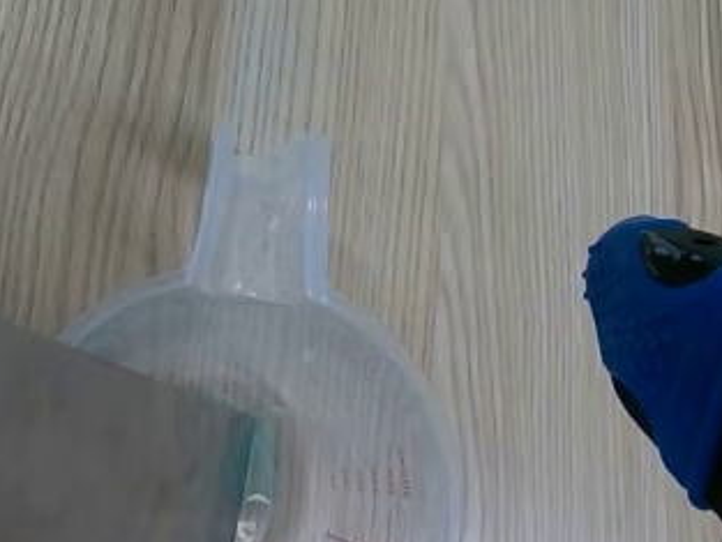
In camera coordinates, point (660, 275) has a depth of 10.0 cm.
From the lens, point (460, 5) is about 31.3 cm away.
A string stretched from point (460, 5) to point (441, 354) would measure 12.1 cm.
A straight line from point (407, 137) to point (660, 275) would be 20.5 cm long.
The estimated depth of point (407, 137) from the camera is 29.9 cm.
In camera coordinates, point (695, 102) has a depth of 32.9 cm.
